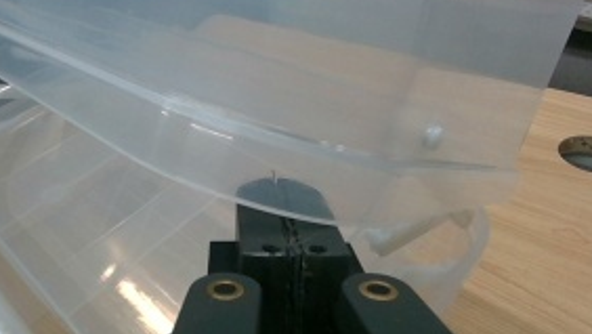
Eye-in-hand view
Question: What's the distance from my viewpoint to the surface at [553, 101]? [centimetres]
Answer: 46.0 cm or so.

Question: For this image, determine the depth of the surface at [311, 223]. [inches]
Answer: 3.9 in from the camera.

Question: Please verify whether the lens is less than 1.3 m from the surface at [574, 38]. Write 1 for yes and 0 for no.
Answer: 0

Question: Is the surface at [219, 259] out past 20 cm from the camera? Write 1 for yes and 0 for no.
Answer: 0

